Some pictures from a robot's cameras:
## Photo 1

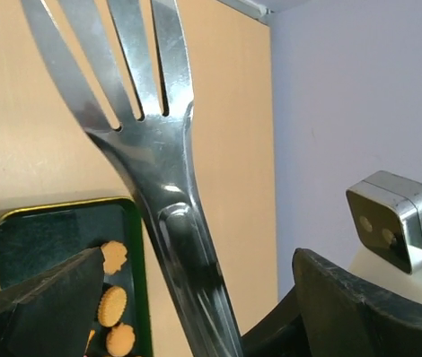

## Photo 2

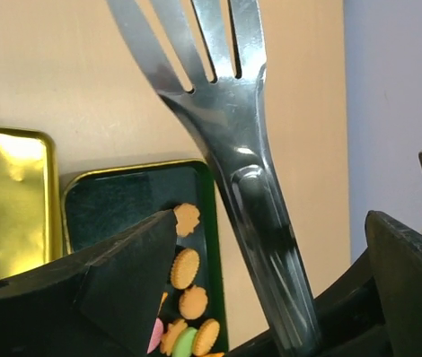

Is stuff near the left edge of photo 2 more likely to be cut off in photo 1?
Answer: yes
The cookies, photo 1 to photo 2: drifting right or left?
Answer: right
